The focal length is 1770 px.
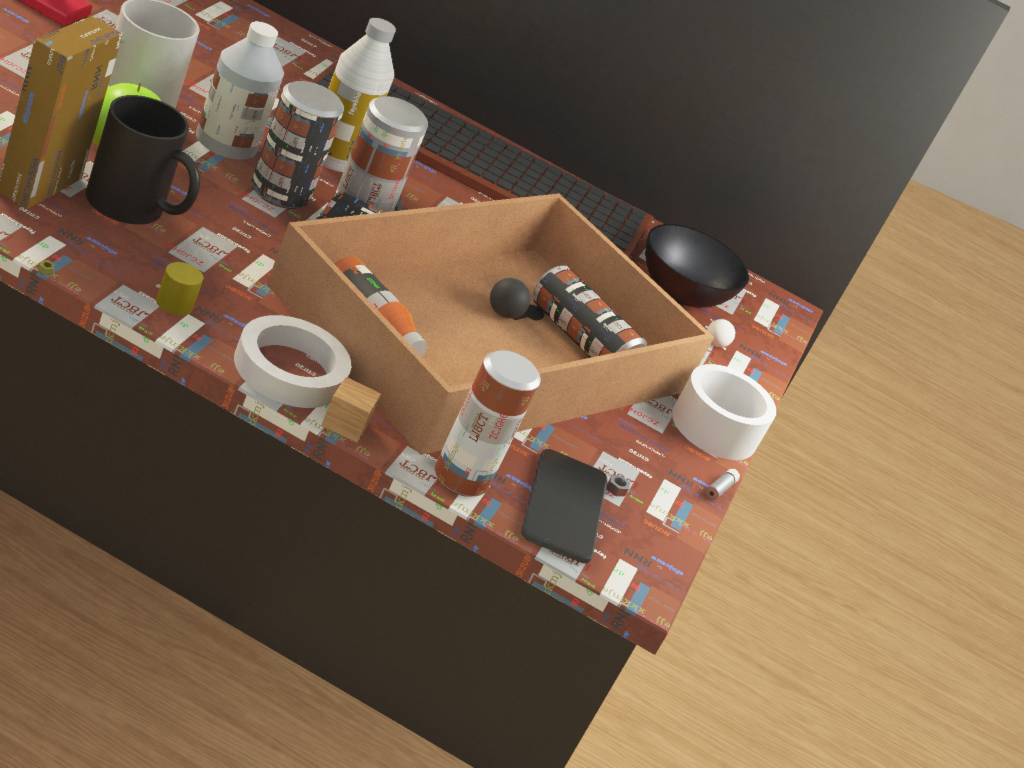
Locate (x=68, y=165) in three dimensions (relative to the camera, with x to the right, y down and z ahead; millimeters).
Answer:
(-432, -213, 1721)

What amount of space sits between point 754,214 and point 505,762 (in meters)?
0.975

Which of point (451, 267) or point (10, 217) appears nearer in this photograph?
point (10, 217)

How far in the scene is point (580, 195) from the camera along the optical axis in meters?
2.116

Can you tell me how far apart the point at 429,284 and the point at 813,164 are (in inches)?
20.57

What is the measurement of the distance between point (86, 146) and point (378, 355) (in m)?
0.372

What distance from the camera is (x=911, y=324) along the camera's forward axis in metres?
4.451

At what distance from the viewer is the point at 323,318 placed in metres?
1.688

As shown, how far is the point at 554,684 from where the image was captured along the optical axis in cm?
255.3

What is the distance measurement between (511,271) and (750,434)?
0.332 metres

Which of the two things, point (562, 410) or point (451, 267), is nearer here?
point (562, 410)

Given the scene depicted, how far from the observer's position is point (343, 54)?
75.83 inches

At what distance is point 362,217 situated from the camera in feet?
5.785

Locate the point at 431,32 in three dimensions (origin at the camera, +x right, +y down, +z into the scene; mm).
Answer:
(-99, -433, 2178)

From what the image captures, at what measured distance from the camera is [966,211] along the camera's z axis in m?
5.186

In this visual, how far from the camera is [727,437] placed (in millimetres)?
1792

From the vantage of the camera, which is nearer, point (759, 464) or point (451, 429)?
point (451, 429)

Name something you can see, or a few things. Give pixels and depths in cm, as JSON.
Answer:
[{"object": "ball", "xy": [510, 298], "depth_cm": 182.8}, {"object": "bottle", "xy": [241, 95], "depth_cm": 186.5}]
